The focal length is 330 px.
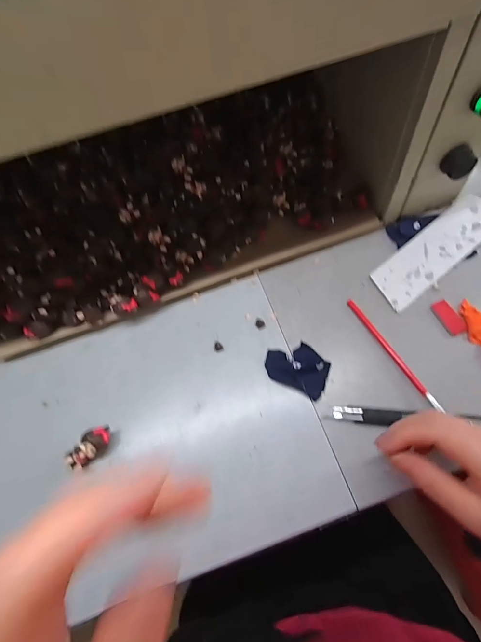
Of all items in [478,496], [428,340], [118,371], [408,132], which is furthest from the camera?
[118,371]

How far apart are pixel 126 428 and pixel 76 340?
0.416 ft

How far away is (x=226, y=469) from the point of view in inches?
12.38

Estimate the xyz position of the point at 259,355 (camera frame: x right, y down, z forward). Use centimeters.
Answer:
(2.1, 3.6, 36.3)

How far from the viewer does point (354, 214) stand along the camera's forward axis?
40.3 centimetres

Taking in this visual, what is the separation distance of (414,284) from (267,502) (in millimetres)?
279

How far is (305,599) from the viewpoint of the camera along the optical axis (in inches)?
16.36

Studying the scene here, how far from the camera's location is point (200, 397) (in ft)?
1.155

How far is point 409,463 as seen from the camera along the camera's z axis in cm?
24.1

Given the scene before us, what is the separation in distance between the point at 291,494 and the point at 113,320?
262 millimetres

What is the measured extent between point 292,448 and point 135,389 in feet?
0.579

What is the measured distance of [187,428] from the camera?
13.27 inches

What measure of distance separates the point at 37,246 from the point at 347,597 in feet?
1.818

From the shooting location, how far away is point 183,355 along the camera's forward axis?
0.375m

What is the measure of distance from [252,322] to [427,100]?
0.260 m

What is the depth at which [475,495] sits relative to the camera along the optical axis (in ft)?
0.719

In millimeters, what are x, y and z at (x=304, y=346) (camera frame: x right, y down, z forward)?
(69, 27, 358)

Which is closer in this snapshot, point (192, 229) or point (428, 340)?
point (428, 340)

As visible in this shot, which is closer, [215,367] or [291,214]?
[215,367]

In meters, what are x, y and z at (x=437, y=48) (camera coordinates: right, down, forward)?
(0.150, -0.208, 0.245)

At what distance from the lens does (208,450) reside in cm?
32.4

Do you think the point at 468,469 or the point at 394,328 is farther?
the point at 394,328

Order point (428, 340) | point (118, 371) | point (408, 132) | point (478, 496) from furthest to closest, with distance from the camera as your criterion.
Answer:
point (118, 371) > point (428, 340) > point (408, 132) > point (478, 496)
